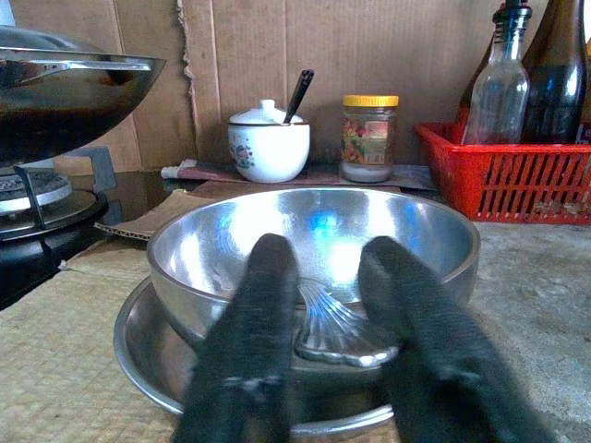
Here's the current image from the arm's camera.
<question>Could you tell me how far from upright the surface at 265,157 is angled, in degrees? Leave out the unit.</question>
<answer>11</answer>
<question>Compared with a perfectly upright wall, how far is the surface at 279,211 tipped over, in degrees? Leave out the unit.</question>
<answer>29</answer>
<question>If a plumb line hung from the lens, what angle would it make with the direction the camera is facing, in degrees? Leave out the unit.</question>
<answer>69</answer>
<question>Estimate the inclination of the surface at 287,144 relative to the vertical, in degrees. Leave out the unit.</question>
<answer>4</answer>
